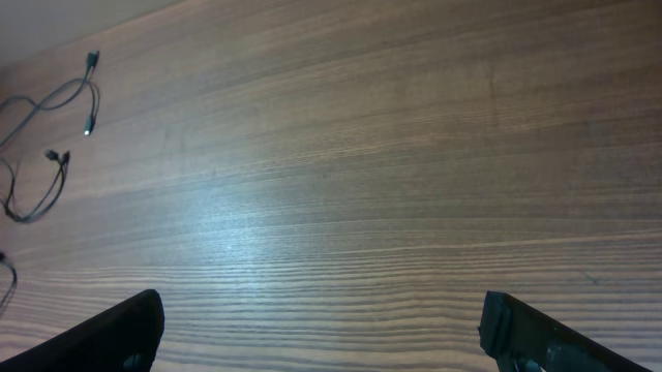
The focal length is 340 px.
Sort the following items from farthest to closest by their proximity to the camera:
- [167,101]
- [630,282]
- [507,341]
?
1. [167,101]
2. [630,282]
3. [507,341]

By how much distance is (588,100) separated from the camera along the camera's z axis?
1.152ft

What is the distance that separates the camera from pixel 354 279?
1.225 ft

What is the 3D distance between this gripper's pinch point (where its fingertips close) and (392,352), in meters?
0.29

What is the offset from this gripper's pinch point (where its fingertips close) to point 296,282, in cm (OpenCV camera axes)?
(-3.6, 7.9, 29.9)

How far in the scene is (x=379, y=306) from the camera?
14.02 inches

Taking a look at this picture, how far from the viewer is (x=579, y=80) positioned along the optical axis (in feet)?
1.18

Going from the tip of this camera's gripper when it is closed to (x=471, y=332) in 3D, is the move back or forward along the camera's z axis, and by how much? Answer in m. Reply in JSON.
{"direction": "forward", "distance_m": 0.227}

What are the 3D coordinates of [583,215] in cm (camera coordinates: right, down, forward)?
(24.8, 2.9, 32.1)

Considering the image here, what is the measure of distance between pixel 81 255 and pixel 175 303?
208 millimetres

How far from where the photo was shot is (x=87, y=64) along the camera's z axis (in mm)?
684

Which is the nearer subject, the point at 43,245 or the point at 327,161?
the point at 327,161

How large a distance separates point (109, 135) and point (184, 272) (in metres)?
0.32

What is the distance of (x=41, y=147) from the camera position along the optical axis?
64.6cm

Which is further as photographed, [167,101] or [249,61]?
[167,101]

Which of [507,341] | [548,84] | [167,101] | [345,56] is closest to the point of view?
[507,341]

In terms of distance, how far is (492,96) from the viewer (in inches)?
15.23

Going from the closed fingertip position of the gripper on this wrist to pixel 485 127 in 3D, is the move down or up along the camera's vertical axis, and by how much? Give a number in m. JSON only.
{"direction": "up", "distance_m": 0.100}

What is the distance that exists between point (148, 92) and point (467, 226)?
1.849 ft

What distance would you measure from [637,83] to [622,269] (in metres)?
0.19

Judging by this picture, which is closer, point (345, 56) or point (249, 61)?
point (345, 56)

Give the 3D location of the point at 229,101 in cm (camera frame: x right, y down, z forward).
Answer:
(-15.3, -13.0, 52.0)

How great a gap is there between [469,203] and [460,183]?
0.02 metres

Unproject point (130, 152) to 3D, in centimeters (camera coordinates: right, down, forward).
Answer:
(-32.9, -5.5, 55.7)

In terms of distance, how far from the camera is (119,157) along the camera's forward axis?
563 millimetres

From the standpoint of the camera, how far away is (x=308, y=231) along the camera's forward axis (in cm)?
40.9

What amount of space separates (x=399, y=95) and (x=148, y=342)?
39.9cm
